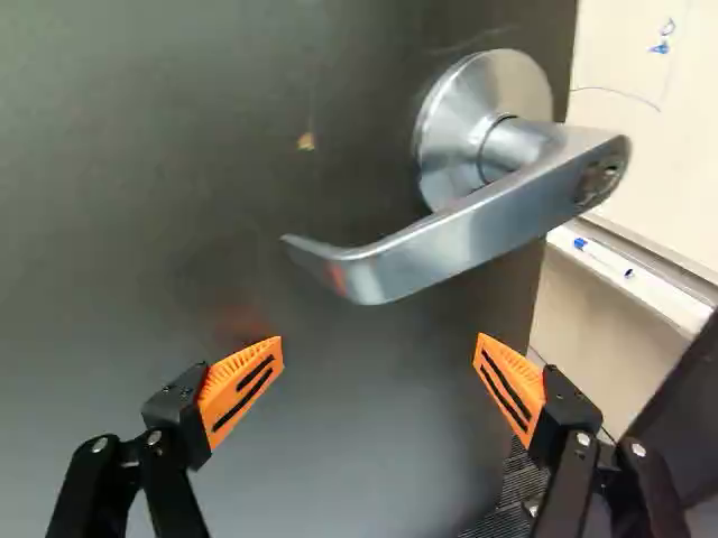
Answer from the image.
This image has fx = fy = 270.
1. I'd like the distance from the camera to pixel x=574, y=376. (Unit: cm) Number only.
83.5
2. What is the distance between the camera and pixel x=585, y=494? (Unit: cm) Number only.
8.2
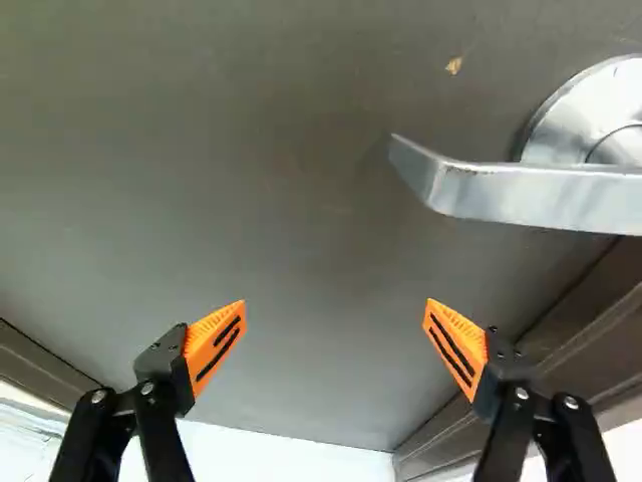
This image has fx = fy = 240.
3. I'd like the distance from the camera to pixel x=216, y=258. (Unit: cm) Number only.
23.3
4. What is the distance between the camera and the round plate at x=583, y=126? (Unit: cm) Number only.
12.0
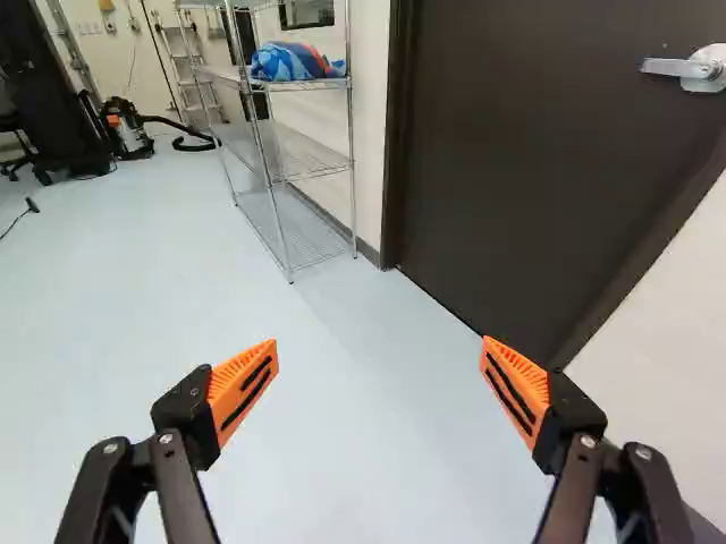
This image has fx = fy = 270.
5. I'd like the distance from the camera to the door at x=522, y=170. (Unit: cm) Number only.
74.5
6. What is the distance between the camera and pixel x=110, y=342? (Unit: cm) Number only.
104.0
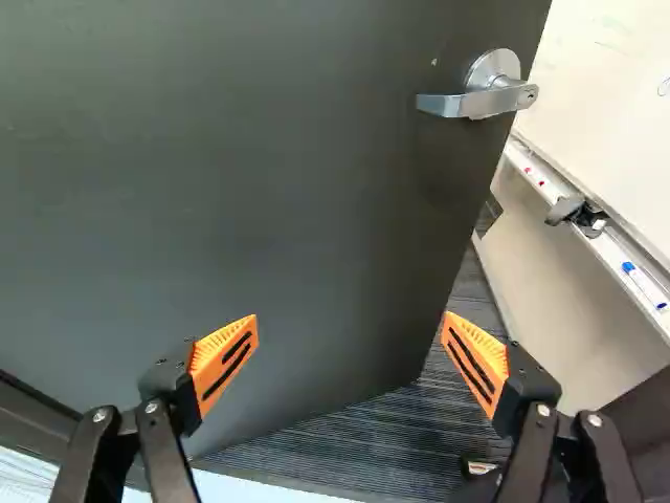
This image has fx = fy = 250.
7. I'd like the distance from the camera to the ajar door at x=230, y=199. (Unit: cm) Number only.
32.5
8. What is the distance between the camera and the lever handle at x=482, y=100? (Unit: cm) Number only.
28.7
